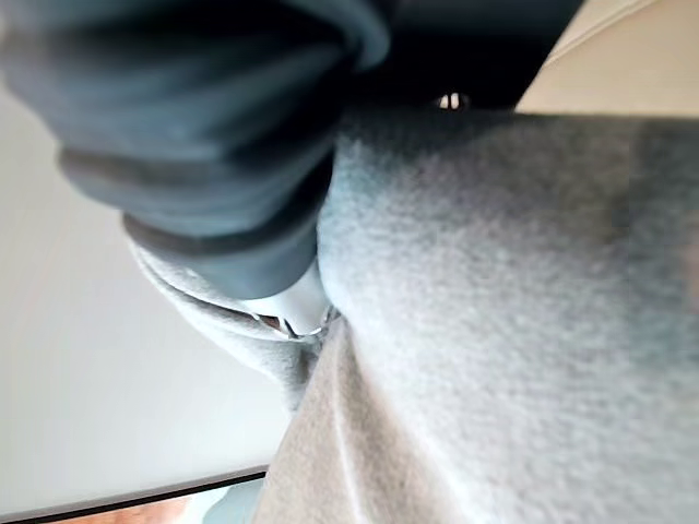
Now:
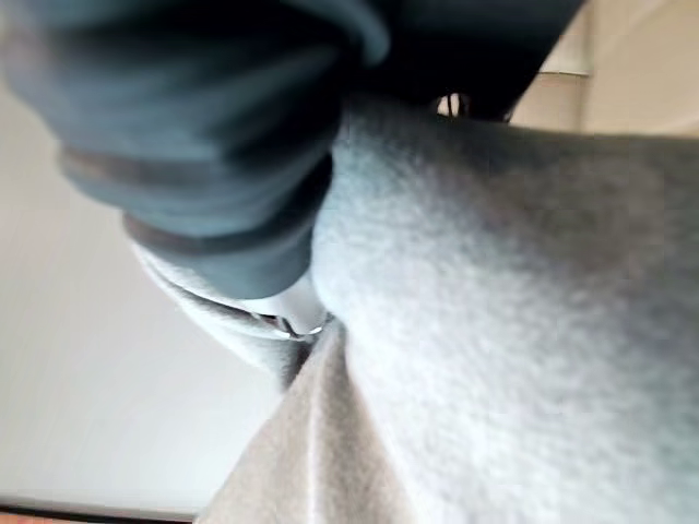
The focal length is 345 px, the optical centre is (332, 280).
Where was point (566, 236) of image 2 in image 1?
moved
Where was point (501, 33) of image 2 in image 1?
on the gripper
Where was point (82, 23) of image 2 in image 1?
on the gripper
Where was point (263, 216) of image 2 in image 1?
on the gripper
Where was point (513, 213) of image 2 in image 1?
moved
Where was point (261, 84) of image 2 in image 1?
on the gripper
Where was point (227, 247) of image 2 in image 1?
on the gripper
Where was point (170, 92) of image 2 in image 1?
on the gripper
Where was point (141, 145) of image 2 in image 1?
on the gripper
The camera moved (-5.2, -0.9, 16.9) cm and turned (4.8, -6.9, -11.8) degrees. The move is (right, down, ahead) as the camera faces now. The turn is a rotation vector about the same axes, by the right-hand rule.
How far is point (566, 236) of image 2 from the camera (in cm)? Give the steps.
In image 1: it moved, so can't triangulate
Depth ~ 5.8 cm
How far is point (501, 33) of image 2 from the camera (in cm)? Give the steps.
In image 1: it moves with the camera, so can't triangulate
Depth ~ 5.6 cm
